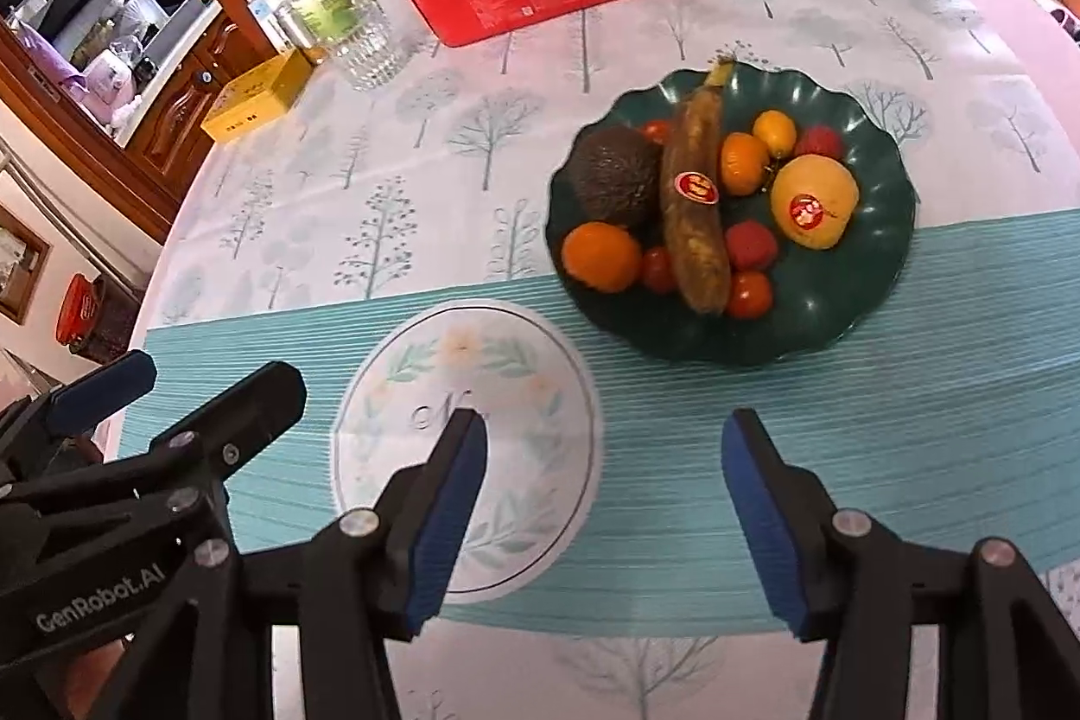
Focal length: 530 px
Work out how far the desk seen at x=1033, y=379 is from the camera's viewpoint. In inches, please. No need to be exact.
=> about 9 in
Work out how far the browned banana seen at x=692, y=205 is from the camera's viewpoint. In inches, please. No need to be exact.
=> about 12 in
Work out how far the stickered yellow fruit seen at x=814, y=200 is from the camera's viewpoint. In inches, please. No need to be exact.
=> about 11 in
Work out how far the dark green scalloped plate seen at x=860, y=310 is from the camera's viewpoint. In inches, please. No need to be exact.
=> about 10 in
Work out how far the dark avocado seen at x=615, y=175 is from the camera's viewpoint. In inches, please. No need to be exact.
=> about 13 in
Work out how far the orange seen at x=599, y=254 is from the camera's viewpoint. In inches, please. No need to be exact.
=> about 12 in
